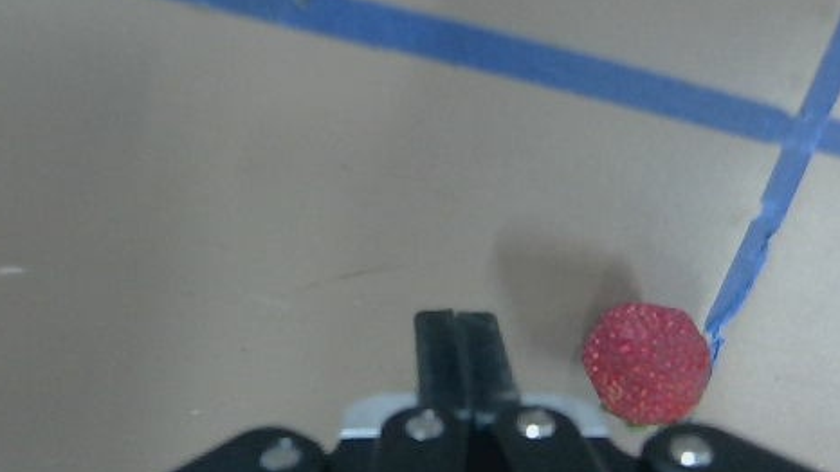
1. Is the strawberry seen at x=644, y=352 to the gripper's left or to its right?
right
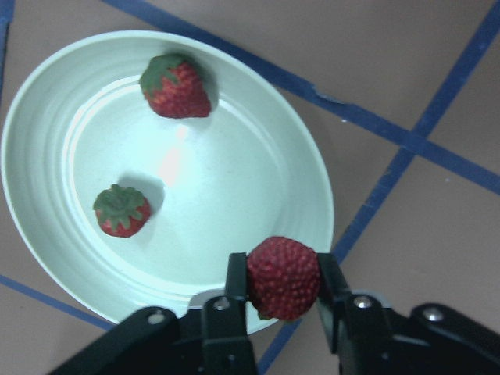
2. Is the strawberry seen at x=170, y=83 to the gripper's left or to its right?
left
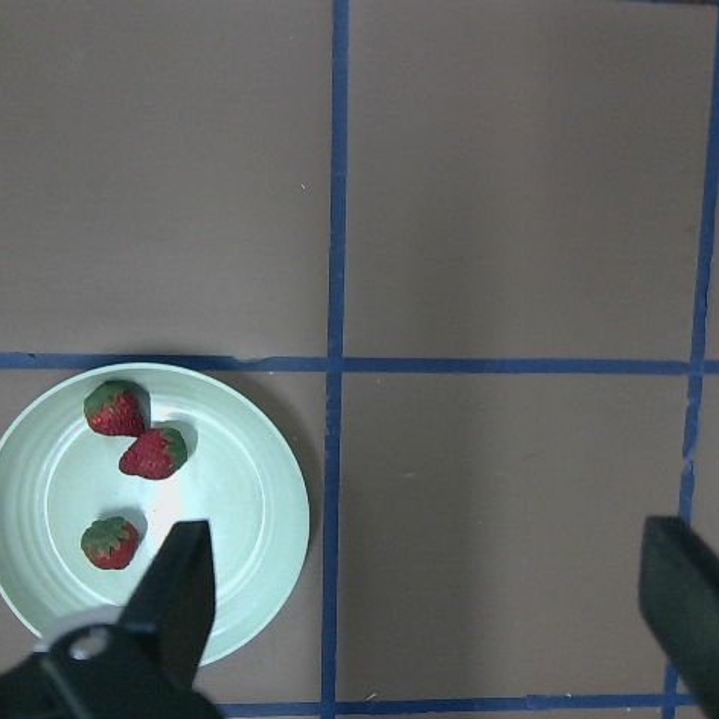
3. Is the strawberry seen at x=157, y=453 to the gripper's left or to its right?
left
